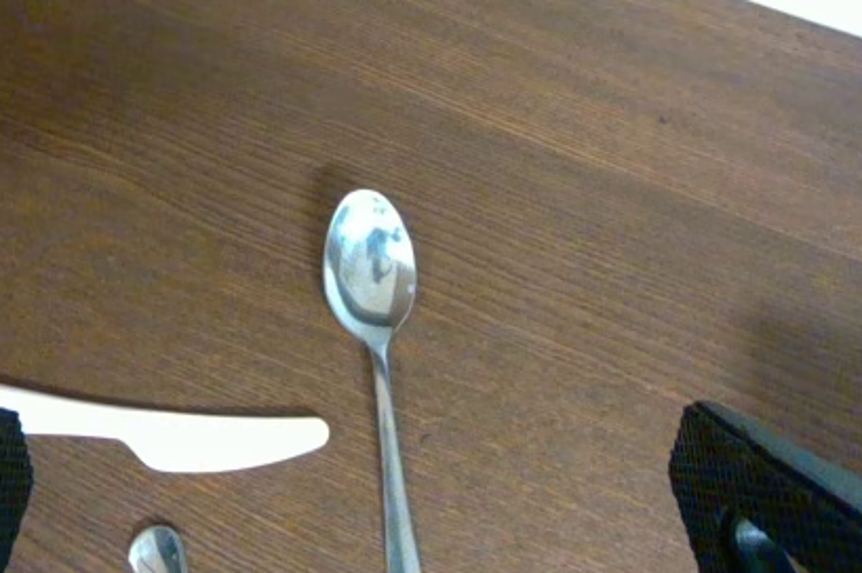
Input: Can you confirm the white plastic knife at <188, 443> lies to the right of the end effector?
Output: No.
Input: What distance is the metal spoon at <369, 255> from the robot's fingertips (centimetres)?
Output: Around 20 cm.
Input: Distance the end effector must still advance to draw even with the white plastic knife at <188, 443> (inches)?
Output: Around 5 in.
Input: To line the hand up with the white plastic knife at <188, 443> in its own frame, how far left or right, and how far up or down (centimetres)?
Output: 7 cm left / 14 cm down.
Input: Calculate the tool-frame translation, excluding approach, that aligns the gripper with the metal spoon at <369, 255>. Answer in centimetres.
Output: 1 cm right / 8 cm down.
